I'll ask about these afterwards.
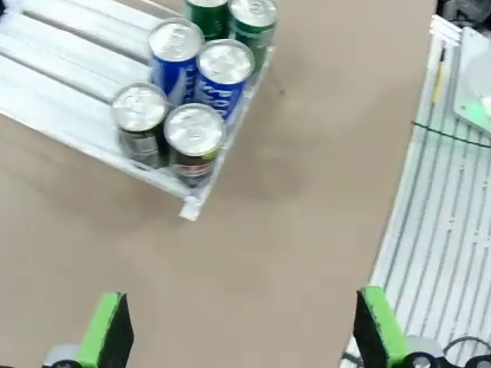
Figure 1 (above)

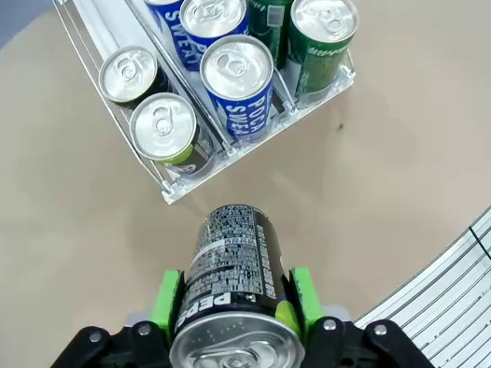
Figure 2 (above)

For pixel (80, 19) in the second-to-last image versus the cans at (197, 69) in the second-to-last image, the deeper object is pixel (80, 19) in the second-to-last image.
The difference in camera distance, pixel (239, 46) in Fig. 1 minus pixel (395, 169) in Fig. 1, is -15.1 cm.
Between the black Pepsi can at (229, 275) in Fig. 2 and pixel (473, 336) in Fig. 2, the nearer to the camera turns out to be the black Pepsi can at (229, 275) in Fig. 2.
